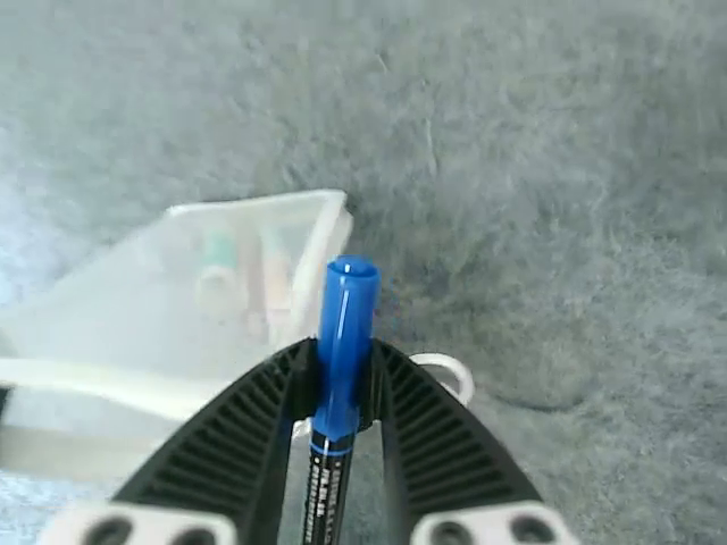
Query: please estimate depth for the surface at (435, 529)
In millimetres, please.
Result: 77 millimetres
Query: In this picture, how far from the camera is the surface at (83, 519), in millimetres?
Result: 73 millimetres
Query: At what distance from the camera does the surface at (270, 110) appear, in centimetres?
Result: 35.8 centimetres
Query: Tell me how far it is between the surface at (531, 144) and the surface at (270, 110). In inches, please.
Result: 7.0 inches
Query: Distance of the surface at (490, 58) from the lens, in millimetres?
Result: 306 millimetres
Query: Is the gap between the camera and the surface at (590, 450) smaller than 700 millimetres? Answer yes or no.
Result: yes
